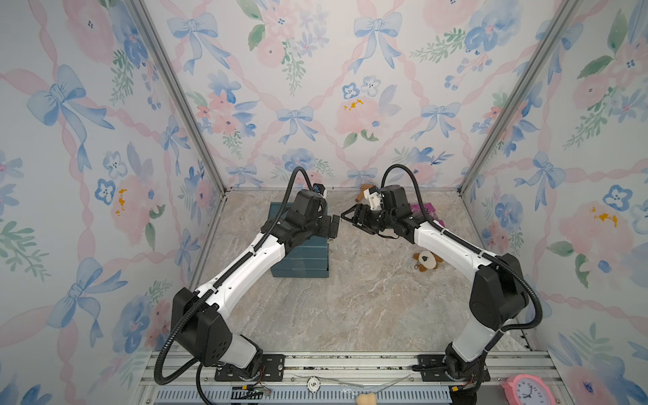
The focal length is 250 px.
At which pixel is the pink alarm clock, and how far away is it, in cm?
(521, 389), 70.6 cm
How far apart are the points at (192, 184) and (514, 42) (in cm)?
123.4
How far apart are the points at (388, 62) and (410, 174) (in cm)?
43.6
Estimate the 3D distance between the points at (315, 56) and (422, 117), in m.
0.466
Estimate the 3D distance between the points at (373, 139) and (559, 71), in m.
0.601
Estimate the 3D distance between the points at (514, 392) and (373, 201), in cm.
65.5
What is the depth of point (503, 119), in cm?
95.7
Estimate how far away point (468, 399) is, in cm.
72.4
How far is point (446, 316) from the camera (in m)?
0.862
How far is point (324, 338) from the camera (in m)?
0.815
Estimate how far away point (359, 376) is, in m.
0.747
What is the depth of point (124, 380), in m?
0.678
